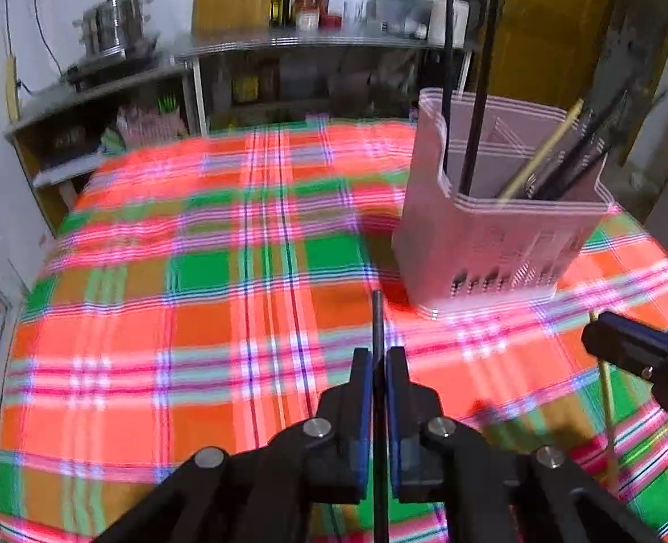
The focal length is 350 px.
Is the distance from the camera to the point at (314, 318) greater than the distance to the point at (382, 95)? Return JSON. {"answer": false}
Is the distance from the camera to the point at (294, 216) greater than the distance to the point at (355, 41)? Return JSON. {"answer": false}
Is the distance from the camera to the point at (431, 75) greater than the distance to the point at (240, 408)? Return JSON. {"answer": true}
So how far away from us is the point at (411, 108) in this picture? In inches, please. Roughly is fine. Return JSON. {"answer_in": 56}
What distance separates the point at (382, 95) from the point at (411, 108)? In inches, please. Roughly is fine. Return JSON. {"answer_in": 6}
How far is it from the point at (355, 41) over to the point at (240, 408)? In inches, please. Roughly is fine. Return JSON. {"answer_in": 45}
